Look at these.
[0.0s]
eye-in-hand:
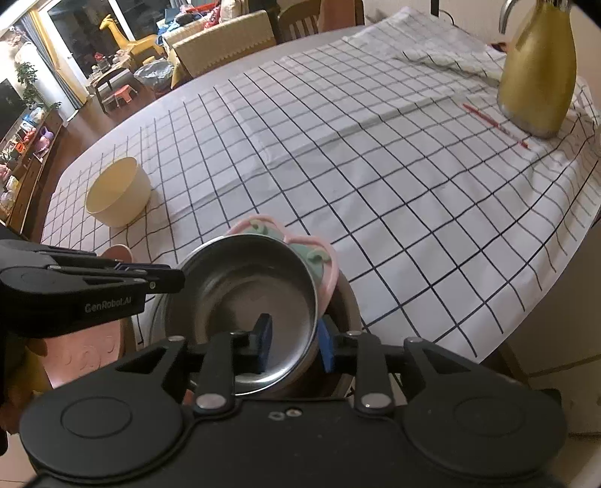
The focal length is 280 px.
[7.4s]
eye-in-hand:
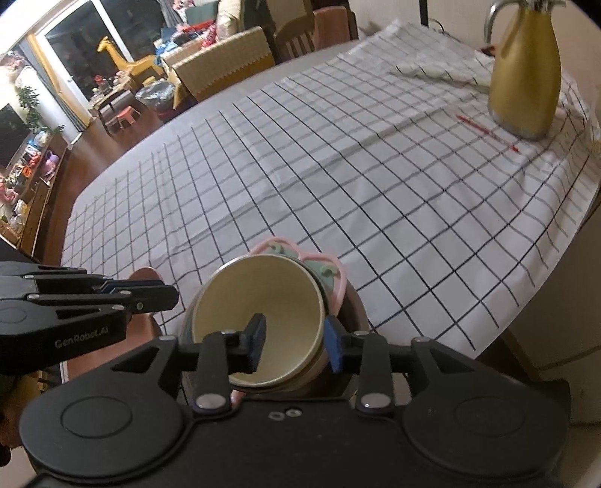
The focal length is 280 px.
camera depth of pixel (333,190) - 0.386m
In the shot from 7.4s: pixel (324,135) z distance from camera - 0.453m
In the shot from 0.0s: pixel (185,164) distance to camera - 0.415m
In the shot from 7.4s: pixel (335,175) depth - 0.399m
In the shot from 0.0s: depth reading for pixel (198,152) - 0.423m
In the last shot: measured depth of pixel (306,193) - 0.395m
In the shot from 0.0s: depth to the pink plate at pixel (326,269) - 0.182m
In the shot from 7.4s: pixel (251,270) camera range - 0.228m
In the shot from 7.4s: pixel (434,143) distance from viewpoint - 0.388m
